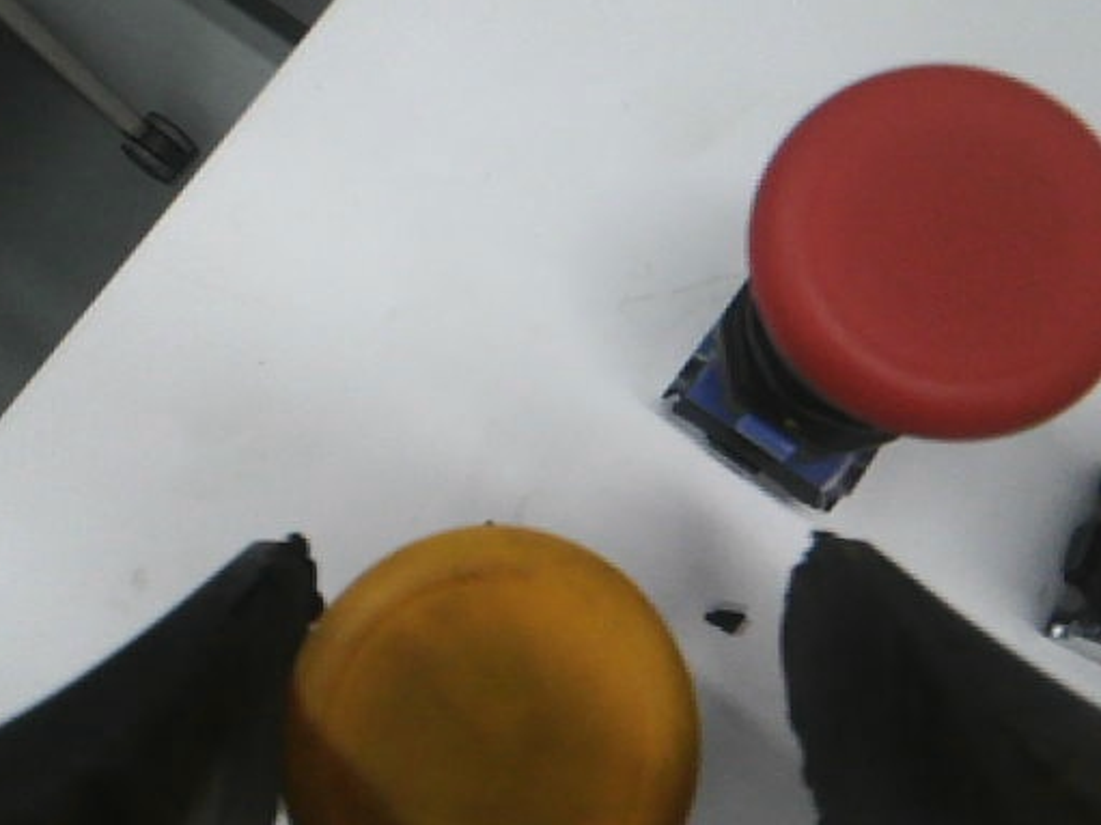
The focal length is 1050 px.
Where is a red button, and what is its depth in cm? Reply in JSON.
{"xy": [951, 246], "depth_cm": 10.3}
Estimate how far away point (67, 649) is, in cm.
16.8
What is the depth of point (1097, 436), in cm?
17.6
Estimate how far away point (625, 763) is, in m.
0.094
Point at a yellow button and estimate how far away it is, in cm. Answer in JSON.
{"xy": [496, 724], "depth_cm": 9.4}
